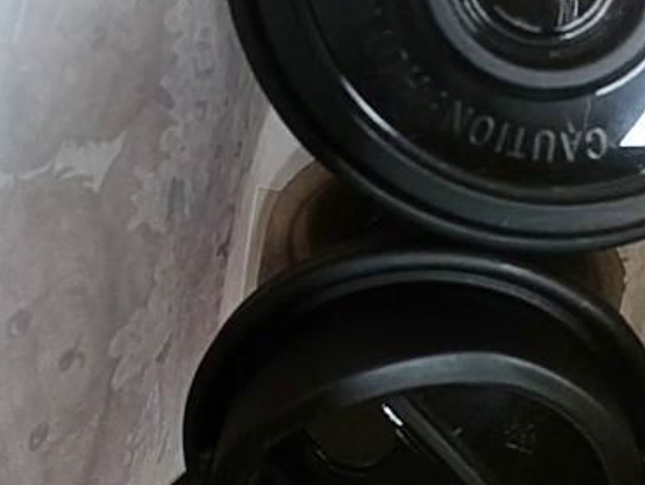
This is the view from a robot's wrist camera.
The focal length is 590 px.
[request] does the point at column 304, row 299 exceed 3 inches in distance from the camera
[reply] Yep.
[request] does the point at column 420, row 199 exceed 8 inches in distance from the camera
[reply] Nope.
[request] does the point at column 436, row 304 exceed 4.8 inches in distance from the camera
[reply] Nope.
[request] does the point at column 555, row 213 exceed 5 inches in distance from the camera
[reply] Nope.
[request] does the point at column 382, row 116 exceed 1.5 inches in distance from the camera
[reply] Yep.
